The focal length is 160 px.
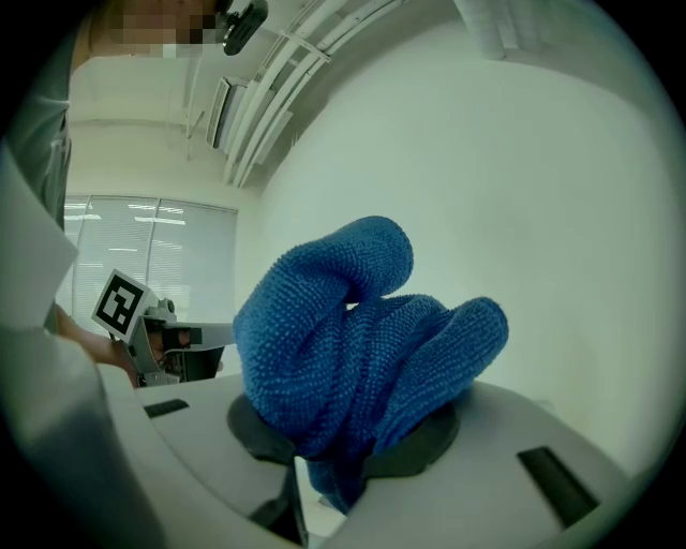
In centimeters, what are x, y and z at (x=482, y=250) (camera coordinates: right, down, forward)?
(38.9, -6.5, 37.5)

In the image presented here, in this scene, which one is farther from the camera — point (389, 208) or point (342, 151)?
point (342, 151)

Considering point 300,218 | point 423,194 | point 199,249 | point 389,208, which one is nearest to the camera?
point 423,194

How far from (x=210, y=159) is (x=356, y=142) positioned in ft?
7.73

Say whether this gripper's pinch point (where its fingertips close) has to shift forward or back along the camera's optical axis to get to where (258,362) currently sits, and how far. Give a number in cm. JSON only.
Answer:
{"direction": "back", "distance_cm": 5.6}

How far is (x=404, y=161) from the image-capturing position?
545mm

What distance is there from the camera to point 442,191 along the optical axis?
453 millimetres

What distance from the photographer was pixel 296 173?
1.23 m

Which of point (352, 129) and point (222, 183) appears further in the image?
point (222, 183)

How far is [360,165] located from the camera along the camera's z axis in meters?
0.71

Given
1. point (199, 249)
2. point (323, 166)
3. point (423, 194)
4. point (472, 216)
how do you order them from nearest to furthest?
point (472, 216)
point (423, 194)
point (323, 166)
point (199, 249)

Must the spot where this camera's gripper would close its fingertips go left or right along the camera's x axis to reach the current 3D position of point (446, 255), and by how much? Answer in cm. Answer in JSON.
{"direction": "right", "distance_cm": 32.0}

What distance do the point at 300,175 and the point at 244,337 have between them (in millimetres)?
1423

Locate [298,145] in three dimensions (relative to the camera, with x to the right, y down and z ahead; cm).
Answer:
(-44.5, -122.5, 128.1)

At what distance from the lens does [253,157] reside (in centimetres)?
149.5

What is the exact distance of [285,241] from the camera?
4.146ft

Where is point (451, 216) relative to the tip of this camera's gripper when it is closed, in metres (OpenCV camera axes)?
(0.339, -0.232, 0.330)

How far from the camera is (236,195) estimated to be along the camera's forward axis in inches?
75.59

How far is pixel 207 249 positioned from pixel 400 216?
2.22 meters

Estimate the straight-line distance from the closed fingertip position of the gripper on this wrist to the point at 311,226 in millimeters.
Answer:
977

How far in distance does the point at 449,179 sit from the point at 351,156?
557 mm

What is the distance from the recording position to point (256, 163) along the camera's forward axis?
6.764 feet

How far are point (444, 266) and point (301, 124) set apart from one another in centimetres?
195.9

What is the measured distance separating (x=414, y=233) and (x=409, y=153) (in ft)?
1.08

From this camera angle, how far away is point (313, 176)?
1.02m

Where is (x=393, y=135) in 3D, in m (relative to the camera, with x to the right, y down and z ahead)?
(0.215, -0.608, 0.572)

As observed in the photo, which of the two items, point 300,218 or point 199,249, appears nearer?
point 300,218
